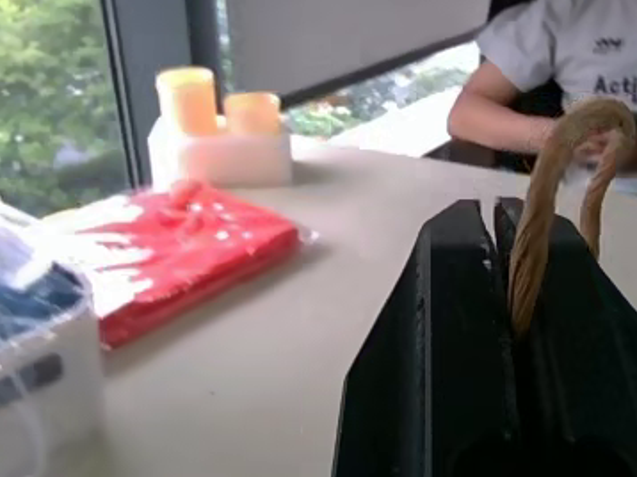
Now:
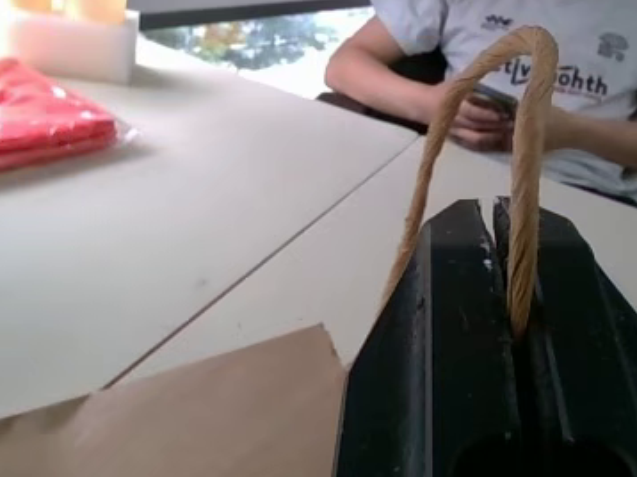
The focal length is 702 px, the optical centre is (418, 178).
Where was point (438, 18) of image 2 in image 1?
[547, 51]
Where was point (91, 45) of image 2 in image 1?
[256, 155]
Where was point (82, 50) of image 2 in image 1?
[249, 161]
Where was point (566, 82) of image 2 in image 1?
out of view
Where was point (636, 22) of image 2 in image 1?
out of view
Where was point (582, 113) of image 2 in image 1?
out of view
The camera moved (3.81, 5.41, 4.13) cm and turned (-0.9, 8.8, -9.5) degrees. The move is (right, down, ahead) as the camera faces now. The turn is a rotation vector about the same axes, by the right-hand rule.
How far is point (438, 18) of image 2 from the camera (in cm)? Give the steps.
In image 1: (547, 51)
Lens distortion: small
With the camera's turn undone = (547, 51) rotated by (0.9, -8.8, 9.5) degrees = (458, 56)
Parallax in y = 56 − 18 = 38 px
Pixels from centre = 56 − 178 = -122 px
Depth = (focal length × move down − pixels from centre × move ahead) ÷ parallax = (702 × 5.41 − (-122) × 4.13) ÷ 38 = (3797.82 − (-503.86)) ÷ 38 = 4301.68 ÷ 38 = 113.2 cm
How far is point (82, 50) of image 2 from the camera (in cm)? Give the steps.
In image 1: (249, 161)
Lens distortion: small
With the camera's turn undone = (249, 161) rotated by (0.9, -8.8, 9.5) degrees = (136, 111)
Parallax in y = 111 − 50 = 61 px
Pixels from centre = 111 − 178 = -67 px
Depth = (focal length × move down − pixels from centre × move ahead) ÷ parallax = (702 × 5.41 − (-67) × 4.13) ÷ 61 = (3797.82 − (-276.71)) ÷ 61 = 4074.53 ÷ 61 = 66.8 cm
